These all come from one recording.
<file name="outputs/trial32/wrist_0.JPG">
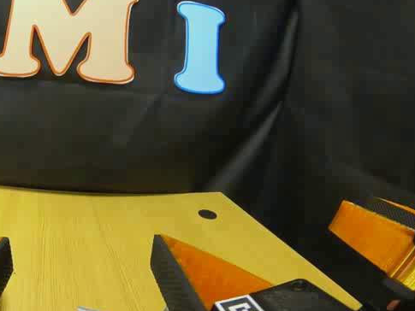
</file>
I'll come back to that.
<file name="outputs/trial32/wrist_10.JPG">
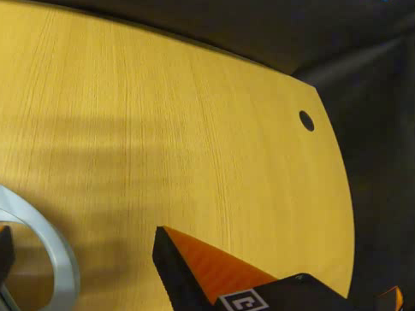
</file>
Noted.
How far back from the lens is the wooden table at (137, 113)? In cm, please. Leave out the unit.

32.6

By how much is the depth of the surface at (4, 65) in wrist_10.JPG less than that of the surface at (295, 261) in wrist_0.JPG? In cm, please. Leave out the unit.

40.0

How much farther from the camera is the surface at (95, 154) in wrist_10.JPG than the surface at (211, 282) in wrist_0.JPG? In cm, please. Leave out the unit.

15.9

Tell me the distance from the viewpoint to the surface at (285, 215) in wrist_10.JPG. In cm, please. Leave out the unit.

43.8

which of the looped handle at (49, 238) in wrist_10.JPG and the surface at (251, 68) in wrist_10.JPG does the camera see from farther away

surface at (251, 68) in wrist_10.JPG

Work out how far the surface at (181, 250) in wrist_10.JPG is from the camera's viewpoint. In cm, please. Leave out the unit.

13.3

